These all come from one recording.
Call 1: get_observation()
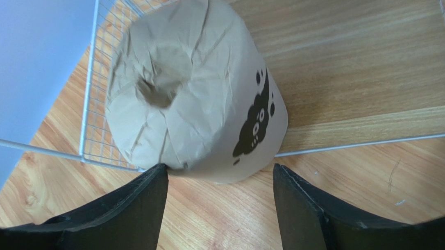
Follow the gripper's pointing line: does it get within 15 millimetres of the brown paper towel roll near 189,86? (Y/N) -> N.
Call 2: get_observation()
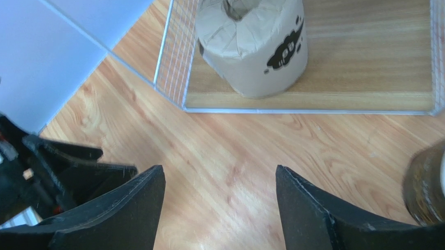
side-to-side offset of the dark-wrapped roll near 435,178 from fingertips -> Right: 162 millimetres.
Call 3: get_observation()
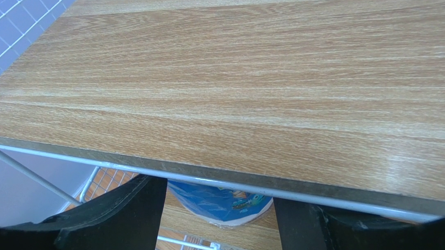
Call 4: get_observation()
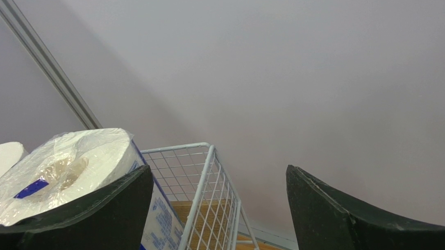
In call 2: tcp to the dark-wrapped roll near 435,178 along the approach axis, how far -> Roughly 21 millimetres.
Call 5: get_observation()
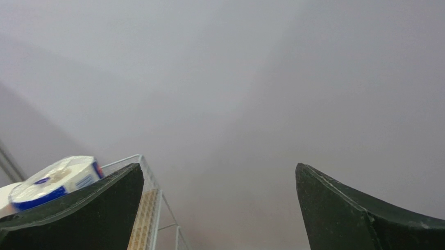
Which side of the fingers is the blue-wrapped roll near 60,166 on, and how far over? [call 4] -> Left: 106 millimetres.
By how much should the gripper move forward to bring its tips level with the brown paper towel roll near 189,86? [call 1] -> Roughly 32 millimetres.
